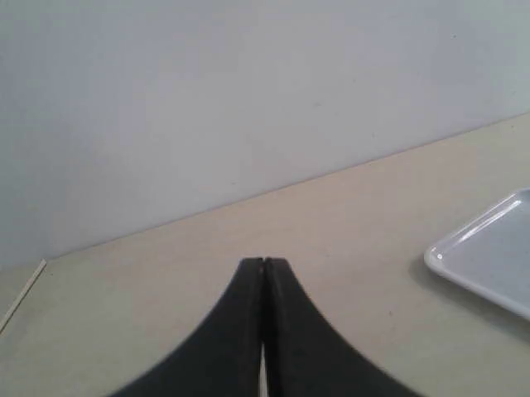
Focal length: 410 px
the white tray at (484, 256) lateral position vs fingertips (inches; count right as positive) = +8.9
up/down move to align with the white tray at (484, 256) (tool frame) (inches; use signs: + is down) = +5.9
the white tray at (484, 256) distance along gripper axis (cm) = 26.7
